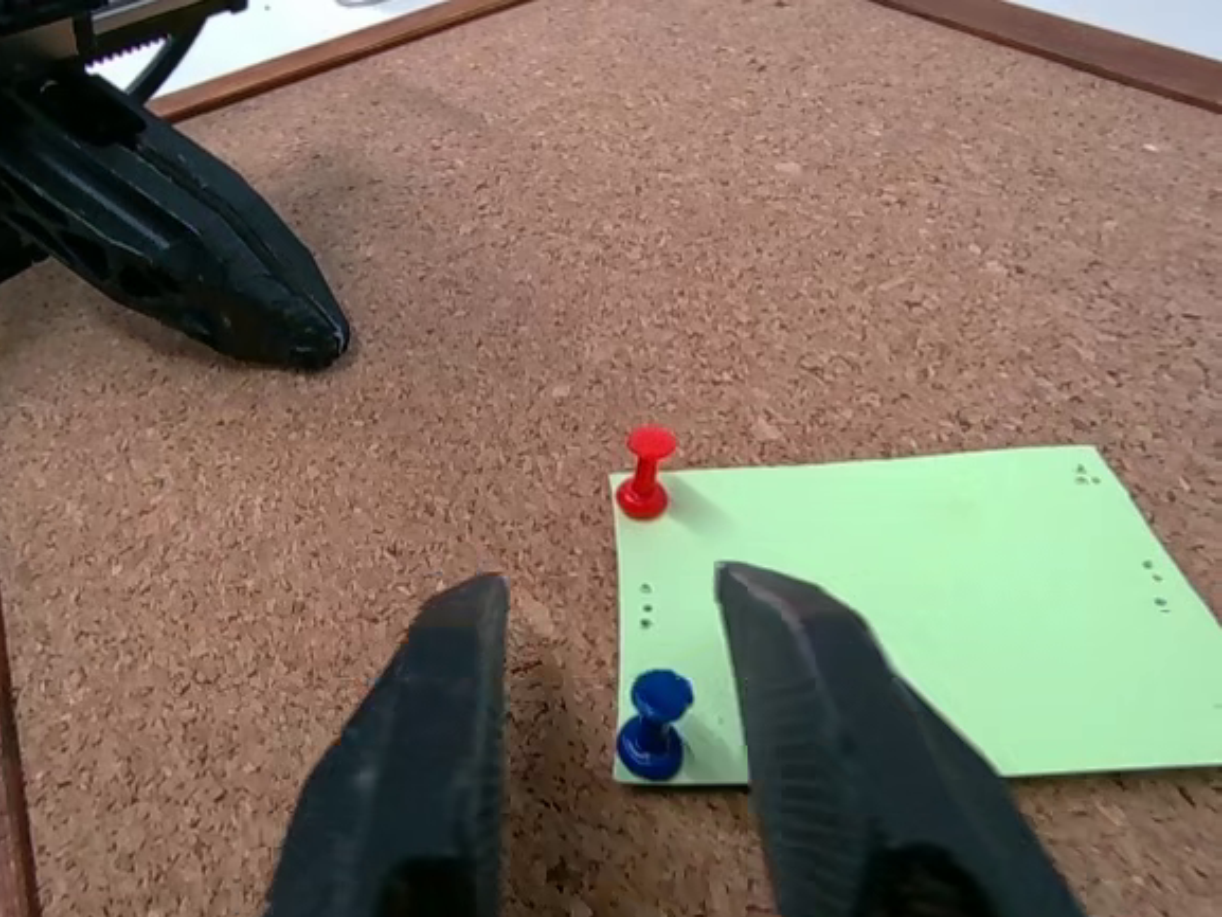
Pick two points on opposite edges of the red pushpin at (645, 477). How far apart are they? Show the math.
True size ~ 1.5 cm
Endpoints: (638, 519), (654, 425)
Size in pixels = sqrt((654 - 638)**2 + (519 - 425)**2) = 95 px
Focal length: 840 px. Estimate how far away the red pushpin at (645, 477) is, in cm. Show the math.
Depth = focal length * true size / size in pixels = 840 * 1.5 / 95 = 13.3 cm
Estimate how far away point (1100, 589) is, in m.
0.108
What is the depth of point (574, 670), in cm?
11.0
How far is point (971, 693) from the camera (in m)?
0.101
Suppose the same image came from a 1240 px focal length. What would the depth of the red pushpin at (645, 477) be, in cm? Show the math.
Depth = focal length * true size / size in pixels = 1240 * 1.5 / 95 = 19.6 cm
